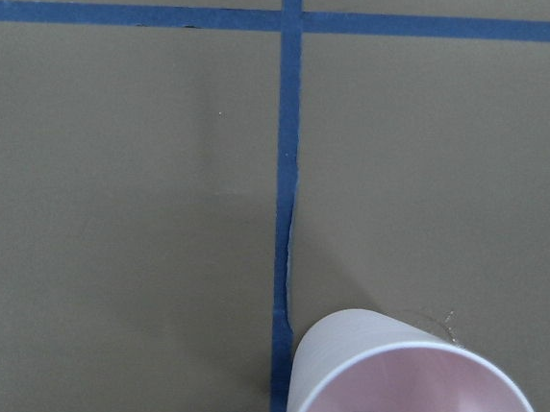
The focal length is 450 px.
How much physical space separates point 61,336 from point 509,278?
21.3 cm

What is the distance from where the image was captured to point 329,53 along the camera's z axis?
211mm

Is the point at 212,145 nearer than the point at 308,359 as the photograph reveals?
No

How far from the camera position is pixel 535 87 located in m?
0.215

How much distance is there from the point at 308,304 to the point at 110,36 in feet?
0.514

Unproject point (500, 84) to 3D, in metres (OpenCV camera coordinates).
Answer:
(0.107, -0.058, 0.214)

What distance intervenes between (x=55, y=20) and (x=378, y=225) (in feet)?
0.588

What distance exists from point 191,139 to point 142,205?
0.125 feet

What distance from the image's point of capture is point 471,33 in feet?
0.700

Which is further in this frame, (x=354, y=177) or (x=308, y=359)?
(x=354, y=177)

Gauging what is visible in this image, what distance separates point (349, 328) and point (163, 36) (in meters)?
0.155

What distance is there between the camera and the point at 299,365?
0.185 metres

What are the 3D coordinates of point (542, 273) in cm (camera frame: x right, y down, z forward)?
(12.8, 3.2, 21.6)

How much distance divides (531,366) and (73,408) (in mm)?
217

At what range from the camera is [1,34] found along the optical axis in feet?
0.669

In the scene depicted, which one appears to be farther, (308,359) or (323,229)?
(323,229)

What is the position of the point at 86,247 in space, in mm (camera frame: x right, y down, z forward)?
(-88, 19, 207)

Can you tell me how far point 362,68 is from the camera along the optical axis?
0.694 feet

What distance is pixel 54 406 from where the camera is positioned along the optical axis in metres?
0.207

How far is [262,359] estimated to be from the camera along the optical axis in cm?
21.1

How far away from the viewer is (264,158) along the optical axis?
0.688ft
